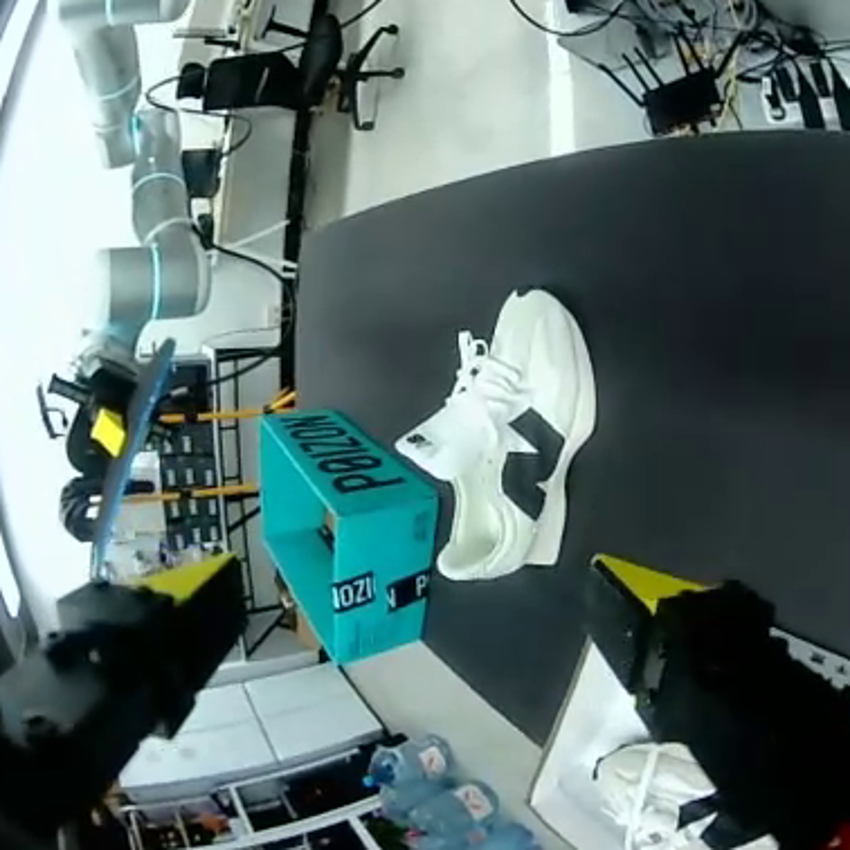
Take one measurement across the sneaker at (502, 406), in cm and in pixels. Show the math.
Real span: about 28.4 cm
Edge pixels: (455, 579), (535, 291)
Span in pixels = sqrt((535 - 455)^2 + (579 - 291)^2) = 299 px
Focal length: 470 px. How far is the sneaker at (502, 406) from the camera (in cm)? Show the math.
Distance = focal length * real span / span in pixels = 470 * 28.4 / 299 = 44.6 cm
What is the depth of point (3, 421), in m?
2.445
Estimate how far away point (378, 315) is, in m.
0.779
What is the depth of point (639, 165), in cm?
35.0
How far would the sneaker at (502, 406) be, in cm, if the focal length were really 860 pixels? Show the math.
Distance = focal length * real span / span in pixels = 860 * 28.4 / 299 = 81.7 cm
